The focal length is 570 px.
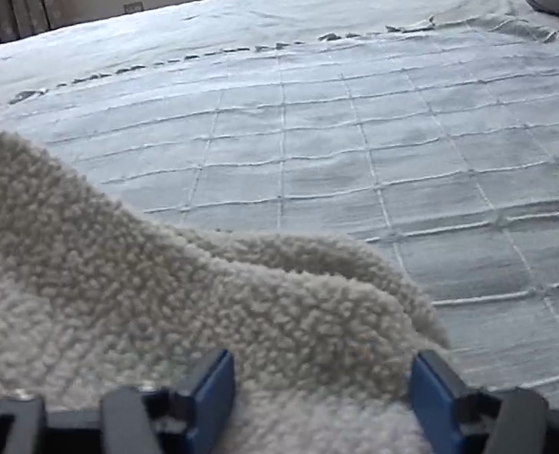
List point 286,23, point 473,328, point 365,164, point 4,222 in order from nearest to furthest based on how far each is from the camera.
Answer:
point 4,222 < point 473,328 < point 365,164 < point 286,23

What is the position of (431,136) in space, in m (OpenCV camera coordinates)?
(0.129, -0.078, 0.471)

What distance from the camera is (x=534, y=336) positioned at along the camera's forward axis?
0.841ft

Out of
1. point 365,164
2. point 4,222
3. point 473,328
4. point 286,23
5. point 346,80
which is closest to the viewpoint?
point 4,222

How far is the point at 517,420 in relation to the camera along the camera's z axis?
0.265 feet

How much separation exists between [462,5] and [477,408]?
0.951 meters

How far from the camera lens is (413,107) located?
0.533 meters

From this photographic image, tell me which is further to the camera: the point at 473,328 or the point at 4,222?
the point at 473,328

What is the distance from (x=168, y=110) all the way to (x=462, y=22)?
18.02 inches

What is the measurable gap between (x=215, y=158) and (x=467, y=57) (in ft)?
1.151

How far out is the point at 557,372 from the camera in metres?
0.234

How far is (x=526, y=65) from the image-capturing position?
60.0 cm

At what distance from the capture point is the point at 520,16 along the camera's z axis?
0.817 meters

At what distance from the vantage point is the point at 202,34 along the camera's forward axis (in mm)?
984

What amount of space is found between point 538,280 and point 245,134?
1.061 ft

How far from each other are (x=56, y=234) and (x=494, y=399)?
0.458ft

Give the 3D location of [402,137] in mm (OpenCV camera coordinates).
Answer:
(105, -76, 476)

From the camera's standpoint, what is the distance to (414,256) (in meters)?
0.329

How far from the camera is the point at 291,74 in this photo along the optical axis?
0.677 m

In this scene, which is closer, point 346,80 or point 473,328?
point 473,328

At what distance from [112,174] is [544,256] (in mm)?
365

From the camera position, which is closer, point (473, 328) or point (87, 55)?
point (473, 328)

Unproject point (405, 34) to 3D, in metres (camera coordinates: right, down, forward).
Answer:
(0.177, -0.275, 0.770)
